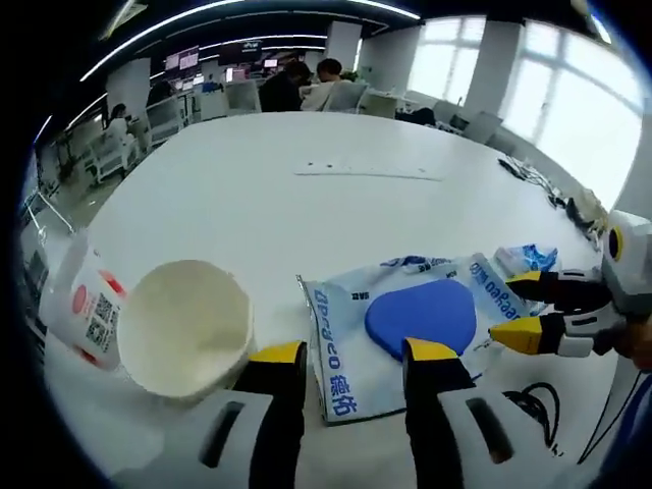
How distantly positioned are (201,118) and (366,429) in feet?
18.306

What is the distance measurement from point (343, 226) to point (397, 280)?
94 mm

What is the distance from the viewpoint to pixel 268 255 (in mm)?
203

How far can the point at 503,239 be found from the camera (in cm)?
29.1

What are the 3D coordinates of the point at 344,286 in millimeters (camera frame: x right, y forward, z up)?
(-2, 173, -29)

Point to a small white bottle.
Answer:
(82, 306)

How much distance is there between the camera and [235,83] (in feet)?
3.993

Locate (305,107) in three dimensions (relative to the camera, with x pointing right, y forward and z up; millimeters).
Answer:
(-370, 1564, 1266)

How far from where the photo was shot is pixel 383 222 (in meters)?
0.265

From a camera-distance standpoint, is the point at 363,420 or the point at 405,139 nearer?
the point at 363,420

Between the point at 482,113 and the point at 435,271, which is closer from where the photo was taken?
the point at 435,271

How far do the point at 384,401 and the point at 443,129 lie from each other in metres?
2.441

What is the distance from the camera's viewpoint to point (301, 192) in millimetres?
289

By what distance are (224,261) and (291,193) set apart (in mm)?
139

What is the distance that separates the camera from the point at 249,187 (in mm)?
284

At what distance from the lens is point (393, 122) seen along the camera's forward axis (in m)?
0.774

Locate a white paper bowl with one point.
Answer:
(184, 326)

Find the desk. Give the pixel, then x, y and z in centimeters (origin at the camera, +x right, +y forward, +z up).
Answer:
[305, 203], at (-5.5, 27.2, 6.3)

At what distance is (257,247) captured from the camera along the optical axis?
0.685 ft

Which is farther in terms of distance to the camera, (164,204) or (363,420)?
(164,204)

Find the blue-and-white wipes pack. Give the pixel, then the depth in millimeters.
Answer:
(408, 326), 157 millimeters
